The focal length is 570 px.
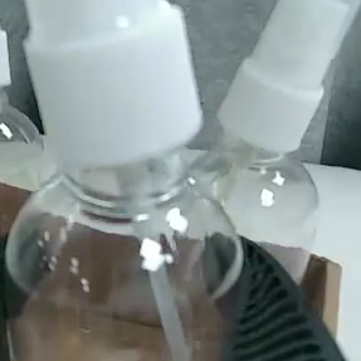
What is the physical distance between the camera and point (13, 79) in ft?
1.228

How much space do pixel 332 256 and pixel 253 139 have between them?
168mm

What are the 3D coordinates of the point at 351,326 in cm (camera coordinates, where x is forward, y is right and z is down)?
(25.5, 7.4, 6.4)

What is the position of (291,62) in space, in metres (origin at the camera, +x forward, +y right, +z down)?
(0.139, 0.026, -0.028)

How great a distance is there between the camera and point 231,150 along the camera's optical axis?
0.155 m

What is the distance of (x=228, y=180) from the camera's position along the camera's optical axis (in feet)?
0.518

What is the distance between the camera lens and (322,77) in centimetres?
14.2

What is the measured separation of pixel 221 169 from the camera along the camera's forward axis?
0.159 meters

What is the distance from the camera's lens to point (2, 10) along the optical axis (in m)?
0.346

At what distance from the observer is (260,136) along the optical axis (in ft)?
0.481

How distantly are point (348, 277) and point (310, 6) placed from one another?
0.597 ft

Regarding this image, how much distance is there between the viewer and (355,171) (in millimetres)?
368

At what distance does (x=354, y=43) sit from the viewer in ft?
1.073

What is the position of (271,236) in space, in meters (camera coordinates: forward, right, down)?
(0.161, 0.025, 0.015)
